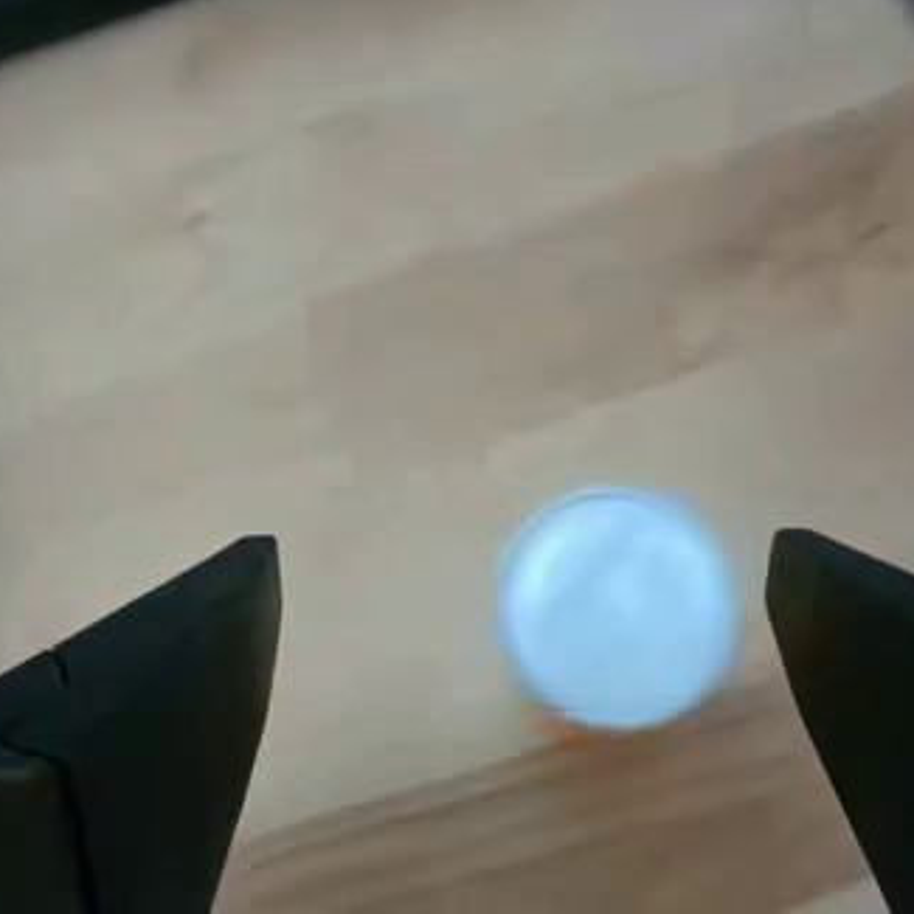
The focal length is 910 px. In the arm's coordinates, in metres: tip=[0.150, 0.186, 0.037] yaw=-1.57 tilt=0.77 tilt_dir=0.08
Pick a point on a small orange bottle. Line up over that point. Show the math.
Small orange bottle: at (620, 608)
Spot straight below the gripper: (523, 575)
Gap right in the picture: about 0.010 m
Gap up in the picture: about -0.006 m
Picture right, in the arm's axes = (cos(yaw), sin(yaw)) = (cos(-1.57), sin(-1.57)) = (0.001, -1.000)
Picture up, in the arm's axes = (-sin(yaw), cos(yaw)) = (1.000, 0.001)
Move = gap right * picture right + gap up * picture up = 0.010 * (0.001, -1.000) + (-0.006) * (1.000, 0.001) = (-0.006, -0.010) m
New position = tip + move = (0.150, 0.186) + (-0.006, -0.010) = (0.144, 0.176) m
Length of the move = sqrt((-0.006)^2 + (-0.010)^2) = 0.012 m
Lined up already (within 0.02 m)? 0.012 < 0.02, so yes
